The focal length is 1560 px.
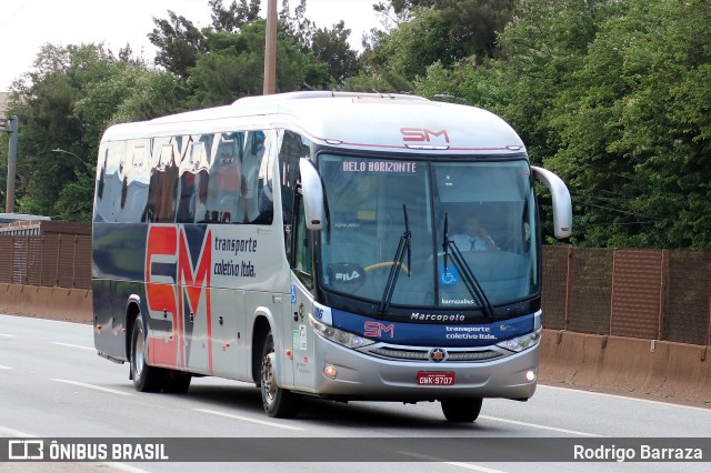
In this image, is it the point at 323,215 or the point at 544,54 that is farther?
the point at 544,54

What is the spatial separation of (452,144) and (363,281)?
1813 mm

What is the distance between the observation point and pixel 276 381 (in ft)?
54.2

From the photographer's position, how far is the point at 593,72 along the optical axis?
4122cm

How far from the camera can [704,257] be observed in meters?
22.5

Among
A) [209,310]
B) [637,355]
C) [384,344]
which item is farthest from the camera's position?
[637,355]

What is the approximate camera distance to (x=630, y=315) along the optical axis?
2342 cm

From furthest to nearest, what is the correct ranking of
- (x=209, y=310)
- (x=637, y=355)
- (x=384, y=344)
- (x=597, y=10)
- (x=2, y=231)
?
(x=2, y=231) → (x=597, y=10) → (x=637, y=355) → (x=209, y=310) → (x=384, y=344)

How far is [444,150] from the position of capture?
16156 millimetres

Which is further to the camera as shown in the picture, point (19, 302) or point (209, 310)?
point (19, 302)

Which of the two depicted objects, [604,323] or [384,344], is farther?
[604,323]

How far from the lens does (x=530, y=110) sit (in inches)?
1924

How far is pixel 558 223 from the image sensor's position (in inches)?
637

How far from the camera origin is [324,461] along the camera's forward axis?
1269 cm

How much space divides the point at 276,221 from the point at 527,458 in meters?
4.53

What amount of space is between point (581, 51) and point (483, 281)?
31.7 metres

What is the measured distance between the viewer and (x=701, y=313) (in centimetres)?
2205

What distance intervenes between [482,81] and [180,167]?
1550 inches

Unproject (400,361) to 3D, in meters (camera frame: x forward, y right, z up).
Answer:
(15.45, 0.45, -1.24)

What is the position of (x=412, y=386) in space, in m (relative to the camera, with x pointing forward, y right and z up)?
(15.40, 0.56, -1.48)

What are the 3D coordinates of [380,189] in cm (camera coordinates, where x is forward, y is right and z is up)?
(1584, 25, 48)

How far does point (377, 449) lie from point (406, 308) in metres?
2.07

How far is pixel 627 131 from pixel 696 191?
2.08m
